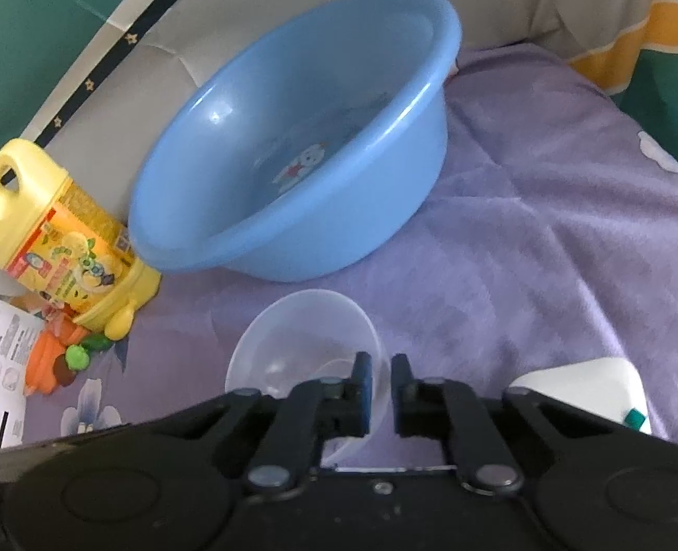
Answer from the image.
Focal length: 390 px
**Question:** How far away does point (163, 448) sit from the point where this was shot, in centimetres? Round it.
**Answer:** 6 centimetres.

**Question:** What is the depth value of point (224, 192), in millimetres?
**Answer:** 342 millimetres.

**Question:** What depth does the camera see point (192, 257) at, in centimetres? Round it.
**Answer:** 18 centimetres.

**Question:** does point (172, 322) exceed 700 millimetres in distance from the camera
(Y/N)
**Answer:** N.

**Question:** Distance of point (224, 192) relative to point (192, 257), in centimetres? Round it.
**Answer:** 18 centimetres.

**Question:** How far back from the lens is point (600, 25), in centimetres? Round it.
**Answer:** 25 centimetres.

